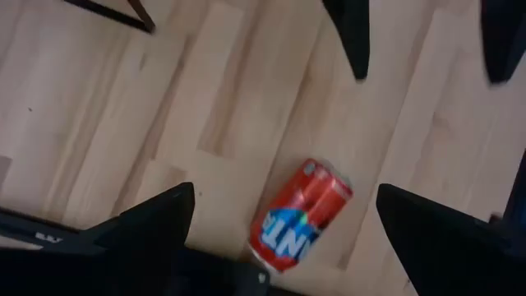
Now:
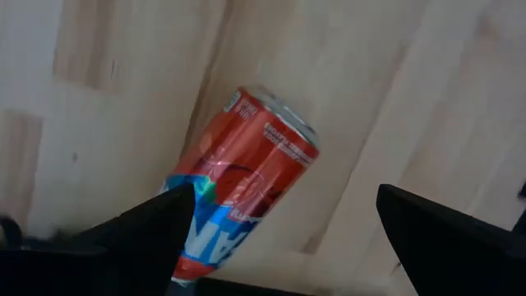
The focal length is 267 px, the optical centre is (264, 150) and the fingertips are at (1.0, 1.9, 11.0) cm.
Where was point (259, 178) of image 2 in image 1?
[322, 206]
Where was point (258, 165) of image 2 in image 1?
[321, 198]
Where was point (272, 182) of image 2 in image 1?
[329, 209]
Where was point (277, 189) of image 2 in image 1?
[330, 211]
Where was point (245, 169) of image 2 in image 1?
[314, 201]
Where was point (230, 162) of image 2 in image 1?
[306, 196]
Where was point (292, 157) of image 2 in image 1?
[339, 194]
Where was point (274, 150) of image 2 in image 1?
[329, 190]
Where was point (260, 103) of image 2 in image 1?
[321, 166]
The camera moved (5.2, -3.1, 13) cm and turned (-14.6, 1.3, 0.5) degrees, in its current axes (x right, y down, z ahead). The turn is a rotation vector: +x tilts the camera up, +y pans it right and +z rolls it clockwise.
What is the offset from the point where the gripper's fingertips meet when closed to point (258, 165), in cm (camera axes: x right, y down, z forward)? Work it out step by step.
In image 1: (321, 198)
Lens distortion: small
Corrected for the turn = (321, 198) rotated by (14.6, -1.3, -0.5) degrees = (314, 129)
Shift in x = 314 - 258 = 56 px
Pixels from centre = 314 - 264 = 50 px
Depth = (focal length · move right - pixels from centre · move ahead) / shift = (267 · 5.2 - 50 · 13) / 56 = (1388.4 - 650) / 56 = 738.4 / 56 = 13.2 cm
Right of the camera = (x - centre x) · depth / focal length = (258 - 264) · 13.2 / 267 = -0.3 cm
Down from the camera = (y - centre y) · depth / focal length = (165 - 150) · 13.2 / 267 = 0.7 cm
Offset = (right, down, depth) - fingertips = (-0.3, 0.7, 13.2) - (1.0, 1.9, 11.0) = (-1.3, -1.2, 2.2) cm
Between the fingers? no
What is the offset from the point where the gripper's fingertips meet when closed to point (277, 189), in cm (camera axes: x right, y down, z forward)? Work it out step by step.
In image 1: (330, 211)
Lens distortion: small
Corrected for the turn = (330, 211) rotated by (14.6, -1.3, -0.5) degrees = (322, 141)
Shift in y = 141 - 189 = -48 px
Pixels from centre = 141 - 150 = -9 px
Depth = (focal length · move down - pixels from centre · move ahead) / shift = (267 · (-3.1) - (-9) · 13) / (-48) = (-827.7 - (-117)) / (-48) = -710.7 / (-48) = 14.8 cm
Right of the camera = (x - centre x) · depth / focal length = (277 - 264) · 14.8 / 267 = 0.7 cm
Down from the camera = (y - centre y) · depth / focal length = (189 - 150) · 14.8 / 267 = 2.2 cm
Offset = (right, down, depth) - fingertips = (0.7, 2.2, 14.8) - (1.0, 1.9, 11.0) = (-0.3, 0.3, 3.8) cm
Between the fingers? no
